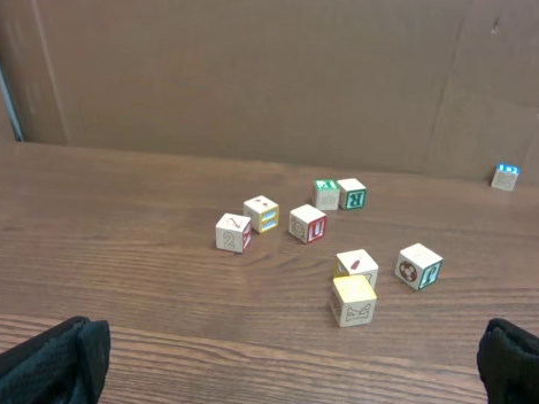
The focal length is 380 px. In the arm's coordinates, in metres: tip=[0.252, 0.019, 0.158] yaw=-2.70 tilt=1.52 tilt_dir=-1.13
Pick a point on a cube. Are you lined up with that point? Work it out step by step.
Cube: pixel (354, 296)
Spot straight below the gripper: below the picture
Error right in the picture ~ 0.071 m
Error up in the picture ~ 0.168 m
Picture right, in the arm's axes = (cos(yaw), sin(yaw)) = (cos(-2.70), sin(-2.70)) = (-0.904, -0.427)
Picture up, in the arm's axes = (-sin(yaw), cos(yaw)) = (0.427, -0.904)
Move = error right * picture right + error up * picture up = 0.071 * (-0.904, -0.427) + 0.168 * (0.427, -0.904) = (0.008, -0.182) m
New position = tip + move = (0.252, 0.019) + (0.008, -0.182) = (0.260, -0.163) m
Length of the move = sqrt(0.008**2 + (-0.182)**2) = 0.182 m
Lined up (within 0.02 m)? 0.182 >= 0.02, so no
